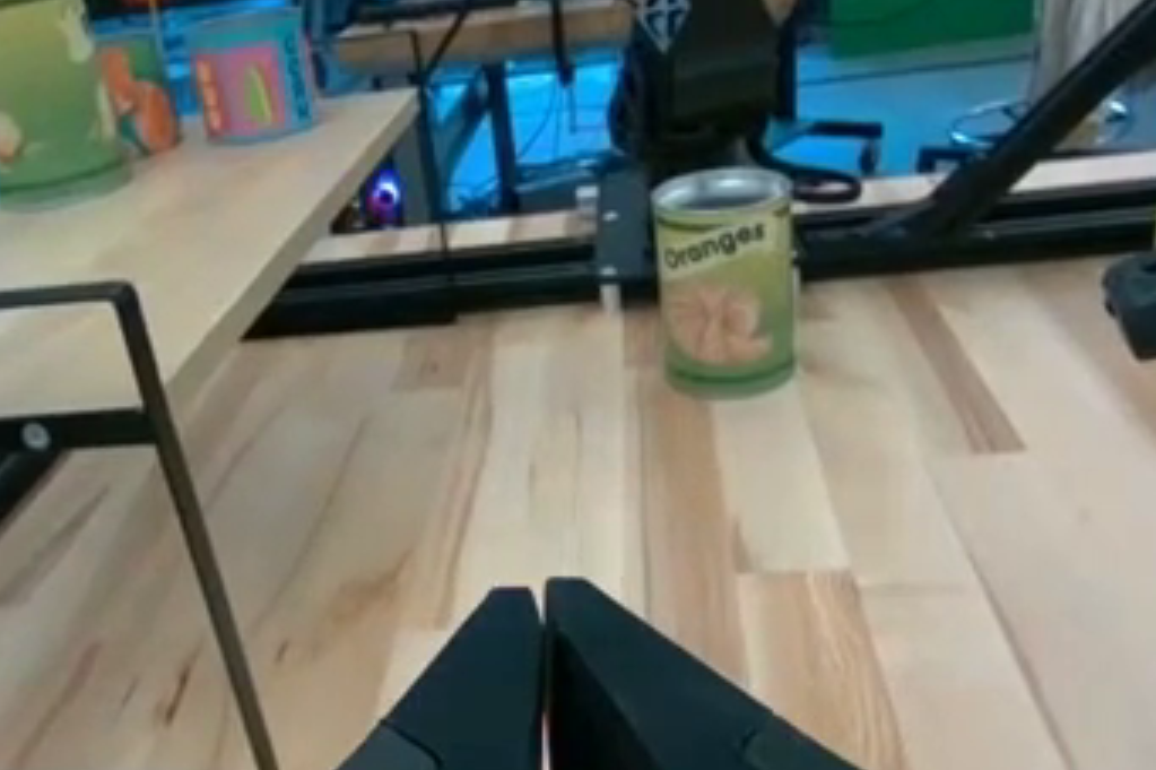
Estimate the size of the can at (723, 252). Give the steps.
Physical size ≈ 11.1 cm
Endpoints: (719, 170), (731, 394)
Size in pixels = √((731 - 719)² + (394 - 170)²) = 224 px
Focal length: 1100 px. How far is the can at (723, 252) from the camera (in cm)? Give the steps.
Depth = focal length · physical size / size in pixels = 1100 · 11.1 / 224 = 54.5 cm
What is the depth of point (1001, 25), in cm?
348.0
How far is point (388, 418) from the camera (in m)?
0.592
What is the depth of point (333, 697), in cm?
40.4
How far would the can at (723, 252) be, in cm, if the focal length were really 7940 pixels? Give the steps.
Depth = focal length · physical size / size in pixels = 7940 · 11.1 / 224 = 393.5 cm
